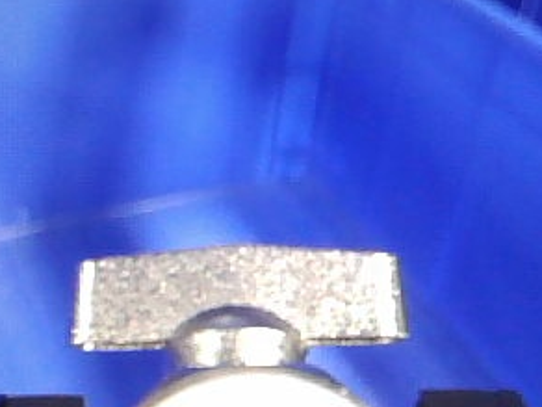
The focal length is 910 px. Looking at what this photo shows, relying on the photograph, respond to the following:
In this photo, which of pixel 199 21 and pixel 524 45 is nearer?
pixel 524 45

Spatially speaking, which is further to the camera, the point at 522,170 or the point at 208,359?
the point at 522,170

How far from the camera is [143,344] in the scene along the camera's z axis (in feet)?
0.36

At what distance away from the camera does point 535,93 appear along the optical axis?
38.7cm

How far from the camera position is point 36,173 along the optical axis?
463mm

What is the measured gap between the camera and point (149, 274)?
105 millimetres

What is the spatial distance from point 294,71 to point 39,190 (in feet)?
0.50

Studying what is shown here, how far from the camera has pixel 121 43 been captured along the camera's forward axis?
0.45 metres

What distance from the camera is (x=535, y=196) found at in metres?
0.40

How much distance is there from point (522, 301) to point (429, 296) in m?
0.07

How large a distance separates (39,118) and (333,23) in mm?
166

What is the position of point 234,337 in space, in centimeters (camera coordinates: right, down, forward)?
(-0.4, 1.5, 9.9)

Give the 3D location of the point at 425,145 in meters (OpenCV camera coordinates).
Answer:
(0.076, -0.028, 0.453)

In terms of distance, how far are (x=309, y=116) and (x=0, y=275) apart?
19.6 centimetres

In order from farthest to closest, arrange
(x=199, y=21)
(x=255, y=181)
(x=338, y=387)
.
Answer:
1. (x=255, y=181)
2. (x=199, y=21)
3. (x=338, y=387)

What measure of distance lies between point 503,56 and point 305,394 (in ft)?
1.08

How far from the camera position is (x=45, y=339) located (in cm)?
42.1

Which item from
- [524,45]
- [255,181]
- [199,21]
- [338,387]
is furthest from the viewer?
[255,181]

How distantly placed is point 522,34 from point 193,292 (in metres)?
0.32

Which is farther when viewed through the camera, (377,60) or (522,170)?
(377,60)

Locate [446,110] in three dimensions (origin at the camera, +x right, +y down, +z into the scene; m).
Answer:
(0.083, -0.044, 0.435)

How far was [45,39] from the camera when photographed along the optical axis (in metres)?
0.42

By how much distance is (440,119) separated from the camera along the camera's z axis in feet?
1.45
